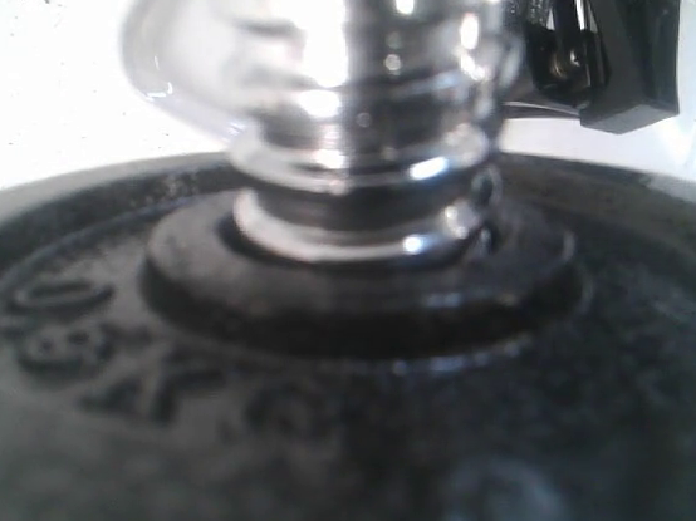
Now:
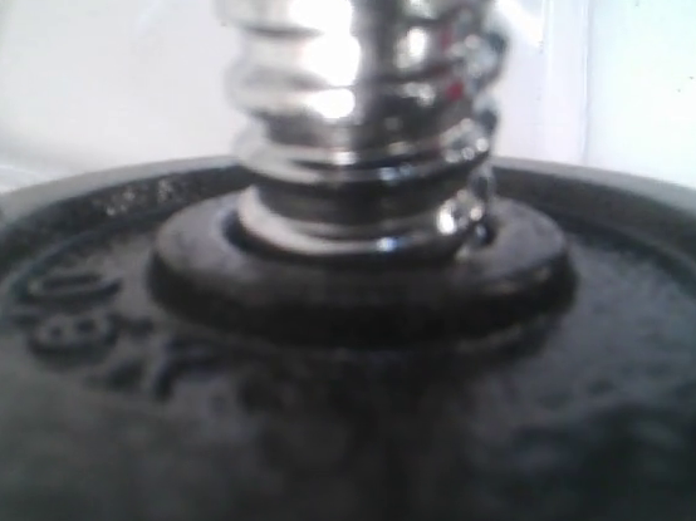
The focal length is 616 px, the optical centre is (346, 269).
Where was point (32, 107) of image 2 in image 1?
[214, 53]
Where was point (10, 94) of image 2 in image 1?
[198, 36]
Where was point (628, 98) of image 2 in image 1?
out of view
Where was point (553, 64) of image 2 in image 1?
out of view
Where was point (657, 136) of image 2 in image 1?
out of view
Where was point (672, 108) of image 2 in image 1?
out of view
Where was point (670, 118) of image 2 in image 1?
out of view
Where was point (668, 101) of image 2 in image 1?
out of view
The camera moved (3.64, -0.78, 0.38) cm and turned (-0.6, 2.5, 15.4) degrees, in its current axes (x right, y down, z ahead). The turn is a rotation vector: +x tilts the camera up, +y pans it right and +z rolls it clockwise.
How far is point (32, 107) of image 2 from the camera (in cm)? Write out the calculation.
In image 1: (214, 53)
Lens distortion: small
Corrected for the turn = (214, 53) rotated by (0.6, -2.5, -15.4) degrees = (131, 90)
Shift in x = 131 - 32 = 99 px
Pixels from centre = 131 - 346 = -215 px
Depth = (focal length · move right - pixels from centre · move ahead) / shift = (616 · 3.64 - (-215) · 0.38) / 99 = (2242.24 - (-81.7)) / 99 = 2323.94 / 99 = 23.5 cm
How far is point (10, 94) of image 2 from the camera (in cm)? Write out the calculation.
In image 1: (198, 36)
Lens distortion: small
Corrected for the turn = (198, 36) rotated by (0.6, -2.5, -15.4) degrees = (110, 78)
Shift in x = 110 - 10 = 100 px
Pixels from centre = 110 - 346 = -236 px
Depth = (focal length · move right - pixels from centre · move ahead) / shift = (616 · 3.64 - (-236) · 0.38) / 100 = (2242.24 - (-89.68)) / 100 = 2331.92 / 100 = 23.3 cm
